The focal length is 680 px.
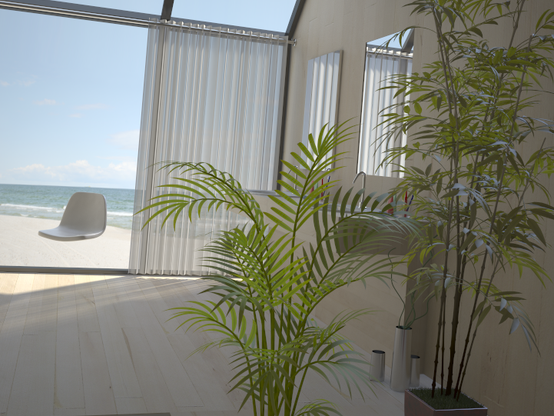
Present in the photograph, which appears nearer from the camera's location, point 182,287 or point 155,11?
point 182,287

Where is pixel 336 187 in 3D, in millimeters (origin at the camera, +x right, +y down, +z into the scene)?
(413, -147, 4761)

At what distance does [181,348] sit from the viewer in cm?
366

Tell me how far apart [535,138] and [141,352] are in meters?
2.16

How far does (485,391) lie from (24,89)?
13.8 m

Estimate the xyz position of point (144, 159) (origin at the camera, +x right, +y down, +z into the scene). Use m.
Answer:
(-1.07, -0.39, 5.47)

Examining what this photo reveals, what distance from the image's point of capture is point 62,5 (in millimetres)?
5293

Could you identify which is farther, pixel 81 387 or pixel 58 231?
pixel 58 231

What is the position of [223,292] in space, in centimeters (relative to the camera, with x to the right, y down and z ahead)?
(-40, 64, 524)

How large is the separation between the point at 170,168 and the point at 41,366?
8.41 feet

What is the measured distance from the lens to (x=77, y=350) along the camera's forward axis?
3.49 metres

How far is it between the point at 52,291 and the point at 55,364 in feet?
5.44

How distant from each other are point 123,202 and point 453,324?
13.9 meters

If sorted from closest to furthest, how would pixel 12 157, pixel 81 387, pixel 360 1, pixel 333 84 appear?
pixel 81 387, pixel 360 1, pixel 333 84, pixel 12 157

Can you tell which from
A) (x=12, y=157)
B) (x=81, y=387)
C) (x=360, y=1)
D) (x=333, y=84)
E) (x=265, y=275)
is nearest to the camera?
(x=265, y=275)

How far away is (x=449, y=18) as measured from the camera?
6.37 ft

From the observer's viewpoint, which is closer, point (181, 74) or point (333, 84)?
point (333, 84)

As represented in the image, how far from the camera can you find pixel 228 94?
564cm

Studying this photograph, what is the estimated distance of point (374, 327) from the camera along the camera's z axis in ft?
12.5

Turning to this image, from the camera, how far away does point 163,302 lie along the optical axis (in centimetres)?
473

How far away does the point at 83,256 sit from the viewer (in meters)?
15.5

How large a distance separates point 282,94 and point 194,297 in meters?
1.91

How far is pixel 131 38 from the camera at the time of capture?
1530 centimetres
